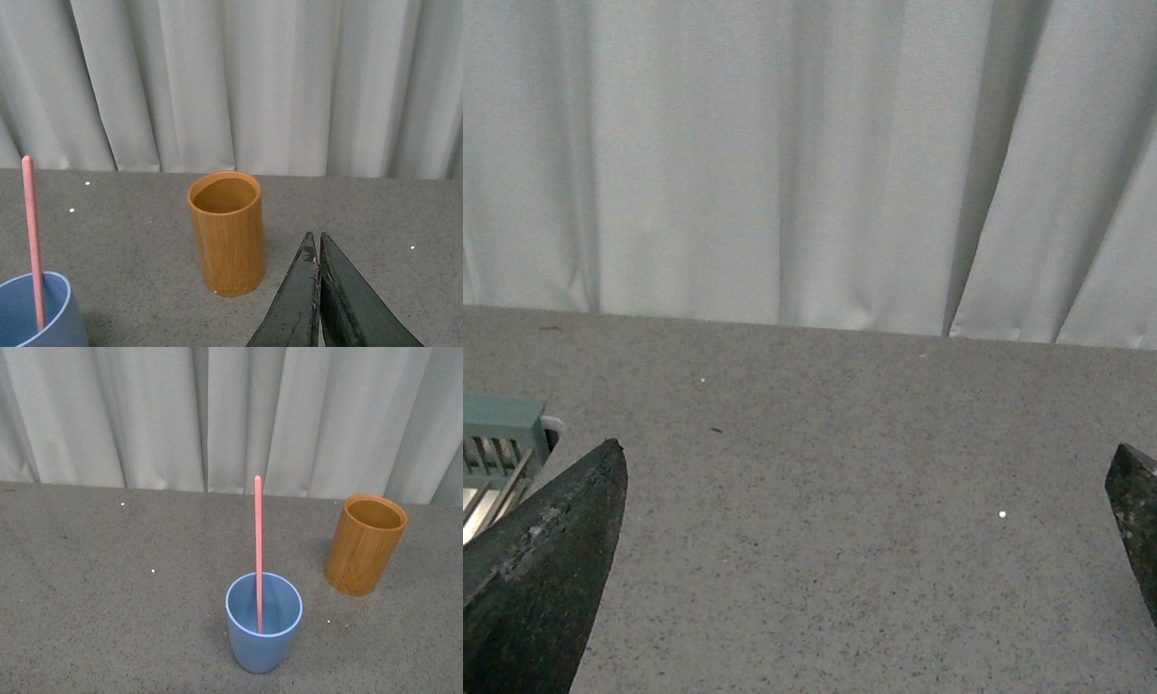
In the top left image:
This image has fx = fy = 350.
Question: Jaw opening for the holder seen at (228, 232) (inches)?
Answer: 3 in.

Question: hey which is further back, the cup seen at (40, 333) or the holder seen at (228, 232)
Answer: The holder.

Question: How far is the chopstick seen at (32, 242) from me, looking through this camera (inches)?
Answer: 11 in.

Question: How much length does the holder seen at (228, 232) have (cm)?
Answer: 15 cm.

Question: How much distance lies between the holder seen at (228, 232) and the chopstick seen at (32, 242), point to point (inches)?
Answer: 7 in.

